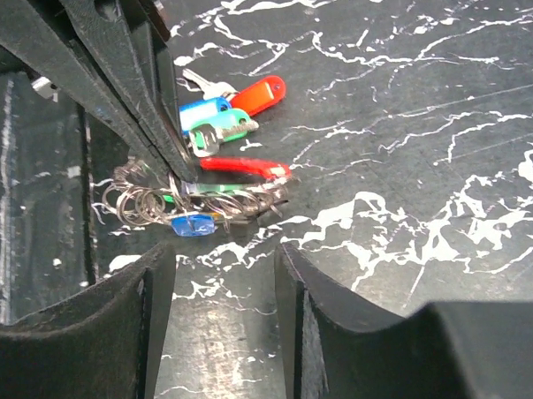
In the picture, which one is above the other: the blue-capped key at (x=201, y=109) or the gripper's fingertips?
The blue-capped key at (x=201, y=109) appears above the gripper's fingertips in the picture.

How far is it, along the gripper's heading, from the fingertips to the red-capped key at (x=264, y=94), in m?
I'd say 0.164 metres.

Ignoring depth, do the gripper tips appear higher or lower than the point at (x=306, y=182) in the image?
The gripper tips are lower in the image.

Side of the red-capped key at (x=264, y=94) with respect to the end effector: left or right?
I'm going with right.

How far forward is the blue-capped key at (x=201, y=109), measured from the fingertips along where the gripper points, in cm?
Approximately 15.8 centimetres.

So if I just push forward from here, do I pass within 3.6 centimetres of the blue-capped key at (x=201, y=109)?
No

